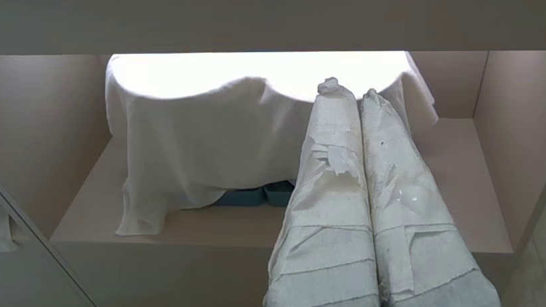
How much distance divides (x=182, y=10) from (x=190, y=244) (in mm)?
465

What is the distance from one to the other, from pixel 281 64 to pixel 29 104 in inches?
17.28

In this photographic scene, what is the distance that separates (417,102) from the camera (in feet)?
2.280

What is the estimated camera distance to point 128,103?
28.38 inches

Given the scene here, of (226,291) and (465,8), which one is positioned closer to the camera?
(465,8)

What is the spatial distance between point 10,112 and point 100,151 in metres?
0.252

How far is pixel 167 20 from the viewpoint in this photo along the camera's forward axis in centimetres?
46.5

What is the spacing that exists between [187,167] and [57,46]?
1.004ft

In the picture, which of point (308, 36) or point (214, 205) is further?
point (214, 205)

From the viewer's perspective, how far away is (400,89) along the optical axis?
0.651 meters

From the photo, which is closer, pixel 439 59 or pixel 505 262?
pixel 505 262

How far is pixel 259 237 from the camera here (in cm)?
78.5

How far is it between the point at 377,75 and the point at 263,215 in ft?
1.096

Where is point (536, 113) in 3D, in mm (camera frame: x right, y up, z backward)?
(382, 58, -585)

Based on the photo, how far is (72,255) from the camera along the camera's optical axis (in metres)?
0.863

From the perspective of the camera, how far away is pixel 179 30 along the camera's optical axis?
0.472 m

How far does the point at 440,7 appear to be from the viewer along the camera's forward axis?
1.335 feet

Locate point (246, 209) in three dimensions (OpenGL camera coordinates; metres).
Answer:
(-0.046, -0.103, -0.827)

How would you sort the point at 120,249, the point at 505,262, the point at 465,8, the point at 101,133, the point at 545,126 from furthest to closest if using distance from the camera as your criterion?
1. the point at 101,133
2. the point at 120,249
3. the point at 505,262
4. the point at 545,126
5. the point at 465,8

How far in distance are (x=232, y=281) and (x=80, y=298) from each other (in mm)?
368

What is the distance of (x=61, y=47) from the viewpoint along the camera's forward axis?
0.512 metres

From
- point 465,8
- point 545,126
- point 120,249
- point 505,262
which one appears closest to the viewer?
point 465,8

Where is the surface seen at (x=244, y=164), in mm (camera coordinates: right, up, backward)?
(-47, -17, -745)
